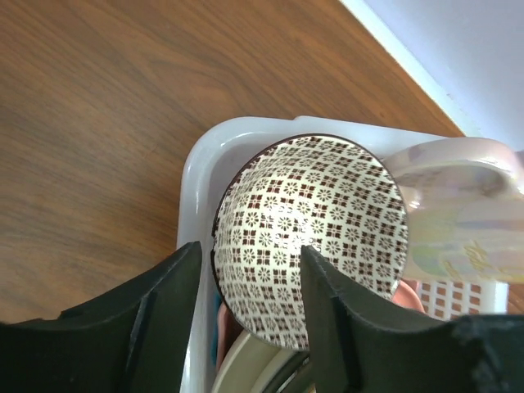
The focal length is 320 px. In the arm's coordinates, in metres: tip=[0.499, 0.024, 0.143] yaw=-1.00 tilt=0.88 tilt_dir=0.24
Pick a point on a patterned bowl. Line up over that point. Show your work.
Patterned bowl: pixel (315, 190)
Where the gripper would land: (231, 241)
Offset right in the picture ≈ 0.061 m
Offset up in the picture ≈ 0.029 m
Picture right, in the arm's axes = (cos(yaw), sin(yaw)) = (cos(-1.00), sin(-1.00)) = (0.540, -0.841)
Picture up, in the arm's axes = (-sin(yaw), cos(yaw)) = (0.841, 0.540)
Move = offset right × picture right + offset up × picture up = 0.061 × (0.540, -0.841) + 0.029 × (0.841, 0.540) = (0.057, -0.036) m
New position = tip + move = (0.499, 0.024) + (0.057, -0.036) = (0.556, -0.012) m
Distance to move = √(0.057² + (-0.036)²) = 0.067 m
Lined up already (within 0.02 m)? 0.067 ≥ 0.02, so no
